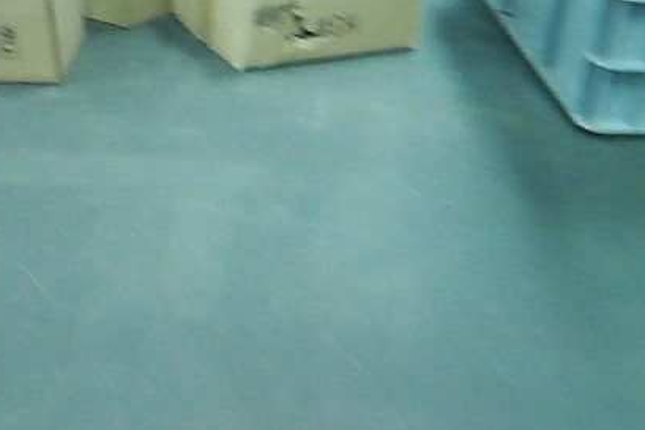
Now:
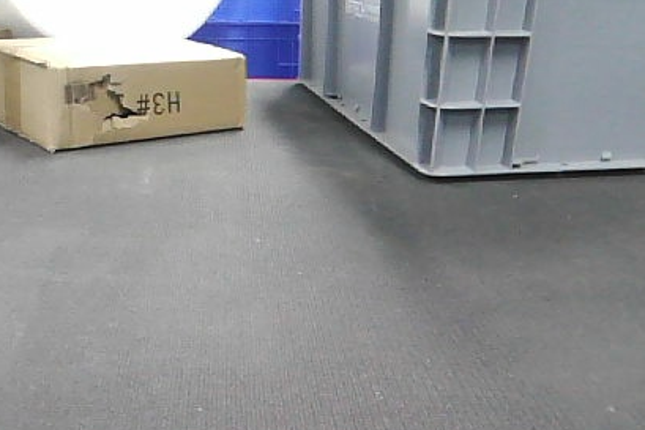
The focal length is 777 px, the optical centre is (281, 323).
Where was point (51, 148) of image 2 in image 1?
[238, 67]
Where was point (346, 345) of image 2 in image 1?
[479, 315]
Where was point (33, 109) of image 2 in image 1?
[224, 27]
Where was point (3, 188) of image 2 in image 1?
[199, 112]
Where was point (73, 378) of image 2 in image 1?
[260, 321]
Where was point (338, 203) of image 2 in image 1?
[494, 156]
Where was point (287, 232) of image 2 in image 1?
[443, 186]
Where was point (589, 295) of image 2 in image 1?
out of view
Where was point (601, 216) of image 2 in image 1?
out of view
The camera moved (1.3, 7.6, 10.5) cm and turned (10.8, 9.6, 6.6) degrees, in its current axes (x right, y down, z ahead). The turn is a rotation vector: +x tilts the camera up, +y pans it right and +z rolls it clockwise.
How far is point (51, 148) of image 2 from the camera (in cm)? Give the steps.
Same point in image 1: (238, 67)
Lens distortion: small
Corrected for the turn = (238, 67) rotated by (-10.8, -9.6, -6.6) degrees = (89, 231)
Parallax in y = 231 - 148 = 83 px
Pixels from centre = 231 - 323 = -92 px
Depth = (focal length * move down - pixels from centre * move ahead) / parallax = (777 * 7.6 - (-92) * 10.5) / 83 = (5905.2 - (-966)) / 83 = 6871.2 / 83 = 82.8 cm
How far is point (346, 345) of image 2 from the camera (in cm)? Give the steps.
Same point in image 1: (479, 315)
Lens distortion: small
Corrected for the turn = (479, 315) rotated by (-10.8, -9.6, -6.6) degrees = (353, 446)
Parallax in y = 446 - 345 = 101 px
Pixels from centre = 446 - 323 = 123 px
Depth = (focal length * move down - pixels from centre * move ahead) / parallax = (777 * 7.6 - 123 * 10.5) / 101 = (5905.2 - 1291.5) / 101 = 4613.7 / 101 = 45.7 cm
